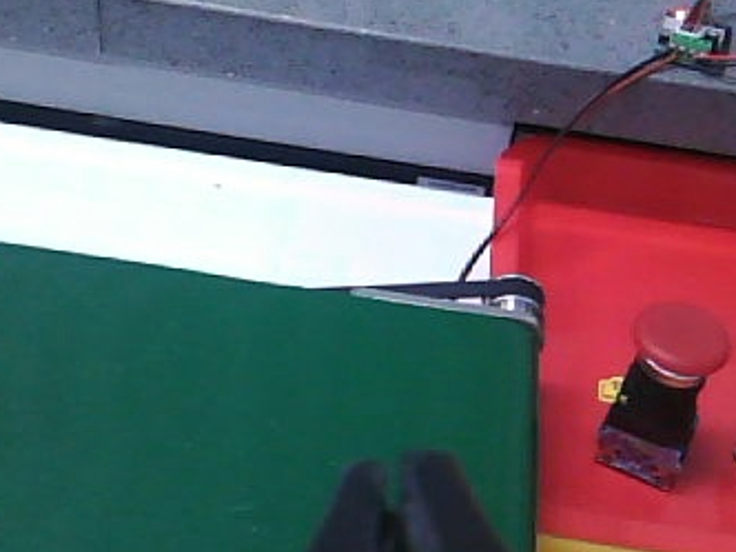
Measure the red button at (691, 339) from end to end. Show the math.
Real size: about 3.6 cm
Endpoints: (635, 339), (728, 339)
Size in pixels = 728 - 635 = 93 px
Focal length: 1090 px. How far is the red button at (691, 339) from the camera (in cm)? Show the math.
Depth = focal length * real size / size in pixels = 1090 * 3.6 / 93 = 42.2 cm
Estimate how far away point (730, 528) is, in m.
0.45
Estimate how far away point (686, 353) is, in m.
0.42
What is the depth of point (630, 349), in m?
0.53
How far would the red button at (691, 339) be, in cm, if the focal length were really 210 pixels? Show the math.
Depth = focal length * real size / size in pixels = 210 * 3.6 / 93 = 8.1 cm
